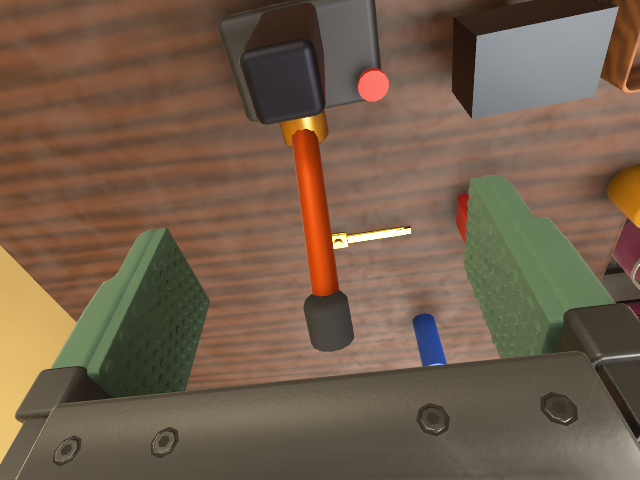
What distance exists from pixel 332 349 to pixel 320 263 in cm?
5.2

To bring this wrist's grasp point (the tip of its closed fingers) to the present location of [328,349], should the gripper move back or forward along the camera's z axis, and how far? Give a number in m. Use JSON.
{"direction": "forward", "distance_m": 0.100}

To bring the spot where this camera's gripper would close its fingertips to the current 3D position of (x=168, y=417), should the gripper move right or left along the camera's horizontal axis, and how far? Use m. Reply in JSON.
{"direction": "left", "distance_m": 0.027}

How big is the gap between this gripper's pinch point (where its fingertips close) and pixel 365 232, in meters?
0.380

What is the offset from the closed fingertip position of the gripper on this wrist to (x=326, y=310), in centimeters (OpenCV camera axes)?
(0.3, 3.8, 9.2)

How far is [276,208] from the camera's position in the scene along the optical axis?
0.484 metres

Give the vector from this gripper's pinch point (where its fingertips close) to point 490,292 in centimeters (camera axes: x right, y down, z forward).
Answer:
(4.7, 1.2, -2.3)

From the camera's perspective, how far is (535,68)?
277 mm

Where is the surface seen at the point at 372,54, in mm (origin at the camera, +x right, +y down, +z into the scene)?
(44, -156, 324)

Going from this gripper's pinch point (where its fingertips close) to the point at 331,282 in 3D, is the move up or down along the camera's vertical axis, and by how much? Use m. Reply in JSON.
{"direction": "down", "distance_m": 0.024}

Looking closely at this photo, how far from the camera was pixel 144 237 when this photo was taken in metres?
0.122

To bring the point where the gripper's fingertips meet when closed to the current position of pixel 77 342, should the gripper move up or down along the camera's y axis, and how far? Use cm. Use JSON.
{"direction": "down", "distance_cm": 2.2}

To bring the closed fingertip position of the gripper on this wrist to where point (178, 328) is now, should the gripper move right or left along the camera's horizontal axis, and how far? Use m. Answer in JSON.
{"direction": "left", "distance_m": 0.045}

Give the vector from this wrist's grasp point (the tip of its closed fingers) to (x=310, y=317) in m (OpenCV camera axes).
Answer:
(-0.006, 0.043, 0.098)

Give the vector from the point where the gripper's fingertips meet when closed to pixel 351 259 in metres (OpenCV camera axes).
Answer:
(0.044, 0.025, 0.411)

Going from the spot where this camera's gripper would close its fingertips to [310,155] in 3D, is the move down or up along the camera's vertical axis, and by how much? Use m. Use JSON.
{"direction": "up", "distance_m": 0.057}

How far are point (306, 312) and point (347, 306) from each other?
25 millimetres

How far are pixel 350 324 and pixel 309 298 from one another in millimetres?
30

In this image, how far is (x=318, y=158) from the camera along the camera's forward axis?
249 millimetres

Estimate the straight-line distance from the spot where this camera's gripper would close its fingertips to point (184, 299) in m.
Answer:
0.049
